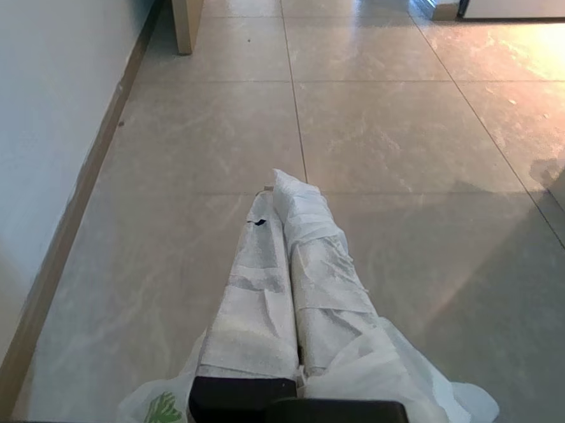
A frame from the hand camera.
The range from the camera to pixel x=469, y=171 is 49.5 inches.
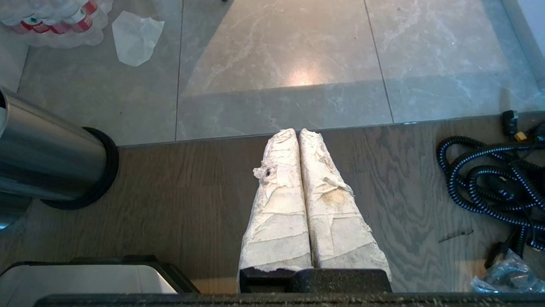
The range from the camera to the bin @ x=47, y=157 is 22.0 inches.
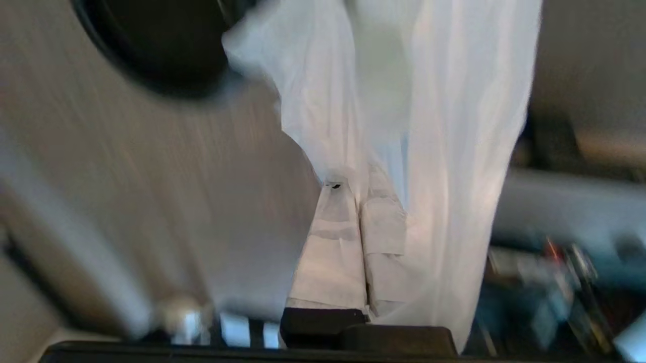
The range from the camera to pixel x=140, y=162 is 32.7 inches.
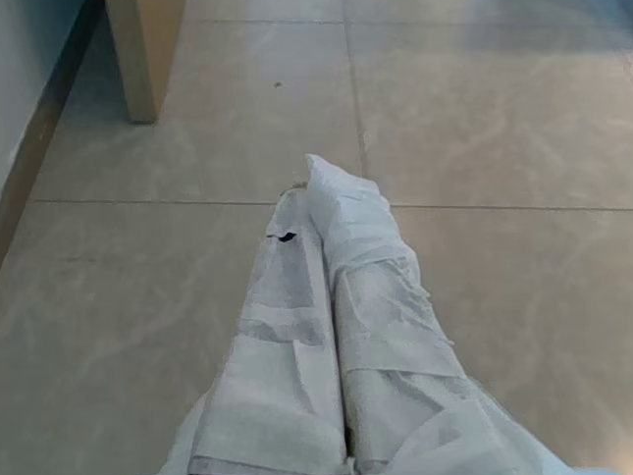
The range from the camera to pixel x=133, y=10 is 41.4 inches.
